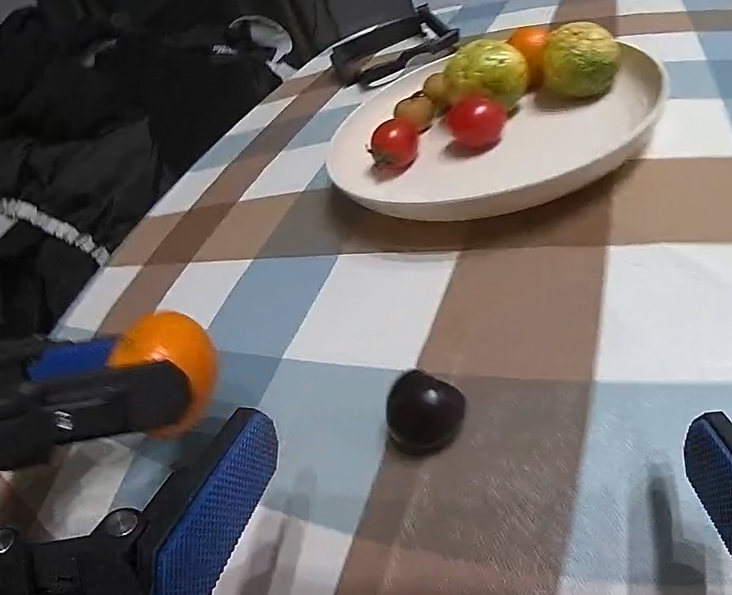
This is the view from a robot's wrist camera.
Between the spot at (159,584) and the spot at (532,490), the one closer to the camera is the spot at (159,584).
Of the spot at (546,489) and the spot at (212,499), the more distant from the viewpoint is the spot at (546,489).
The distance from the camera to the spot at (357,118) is 31.7 centimeters.
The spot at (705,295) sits 14.6 centimeters from the camera.
